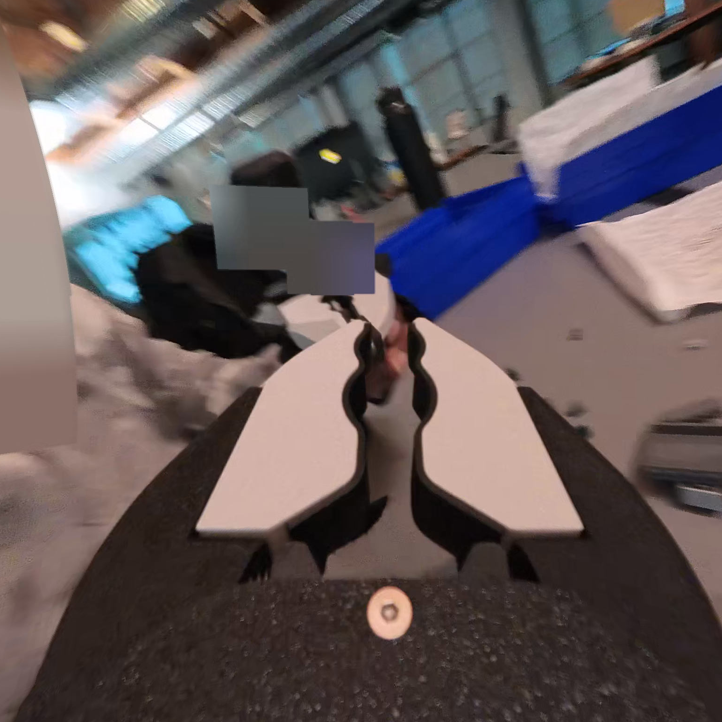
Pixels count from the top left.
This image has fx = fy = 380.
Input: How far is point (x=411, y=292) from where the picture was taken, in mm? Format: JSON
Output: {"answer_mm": 498}
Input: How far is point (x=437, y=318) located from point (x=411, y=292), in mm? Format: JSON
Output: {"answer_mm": 64}
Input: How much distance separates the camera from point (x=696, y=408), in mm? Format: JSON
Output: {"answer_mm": 216}
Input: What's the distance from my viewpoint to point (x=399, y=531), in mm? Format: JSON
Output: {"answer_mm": 267}
